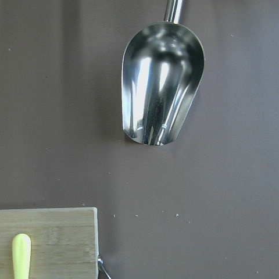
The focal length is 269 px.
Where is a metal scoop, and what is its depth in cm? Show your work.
Position in the image: (162, 98)
Edge pixels: (163, 21), (163, 144)
Apparent span = 144 - 21 = 123 px
Physical span ≈ 14.8 cm
Depth = focal length · physical span / apparent span = 269 · 14.8 / 123 = 32.4 cm
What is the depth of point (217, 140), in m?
0.352
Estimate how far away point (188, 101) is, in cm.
33.0
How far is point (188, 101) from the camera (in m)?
0.330
